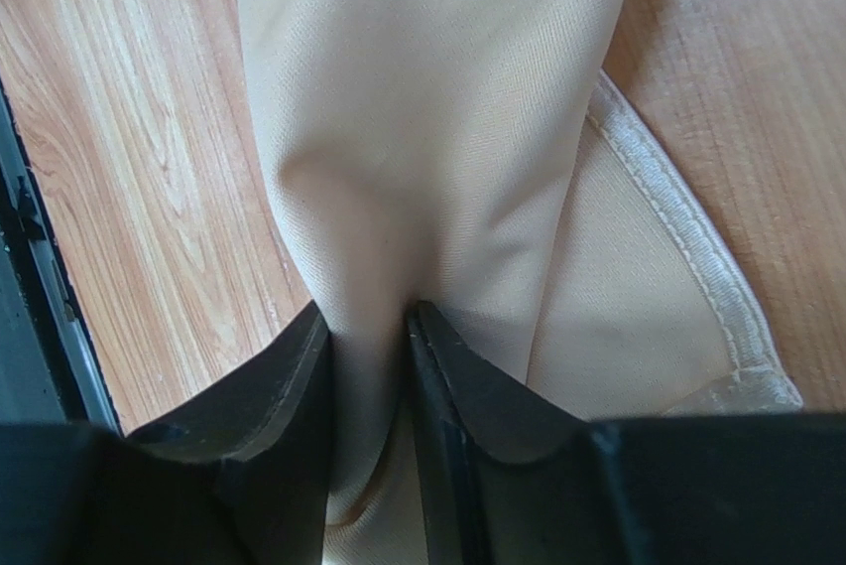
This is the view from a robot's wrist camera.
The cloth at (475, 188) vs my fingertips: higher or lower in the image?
higher

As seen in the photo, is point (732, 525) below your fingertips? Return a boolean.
true

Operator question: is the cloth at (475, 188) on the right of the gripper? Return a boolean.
true

